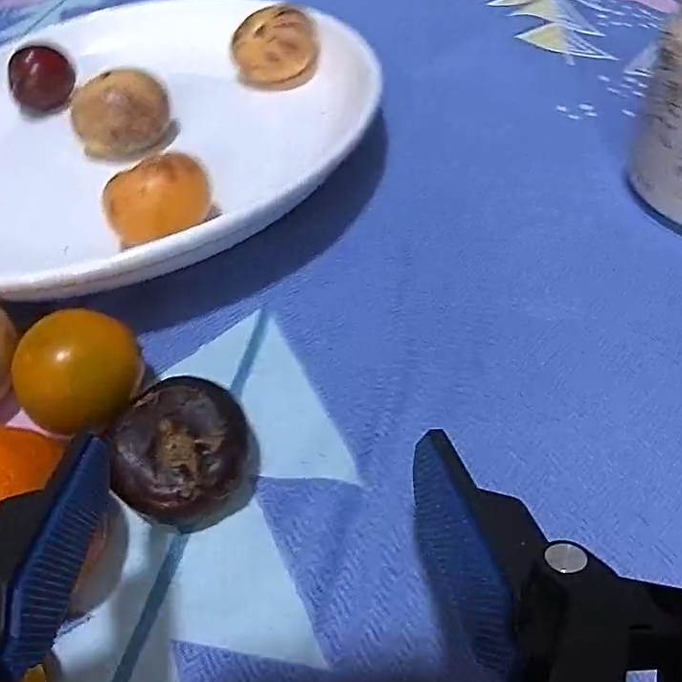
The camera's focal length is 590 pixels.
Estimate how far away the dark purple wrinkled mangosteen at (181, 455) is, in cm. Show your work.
True span: about 4.1 cm
Opposite edges: (171, 377), (192, 530)
Span in the image = sqrt((192 - 171)^2 + (530 - 377)^2) = 154 px
Depth = focal length * true span / span in the image = 590 * 4.1 / 154 = 15.7 cm
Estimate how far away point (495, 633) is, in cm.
7.0
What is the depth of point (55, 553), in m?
0.086
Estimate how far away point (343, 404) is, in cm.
17.3
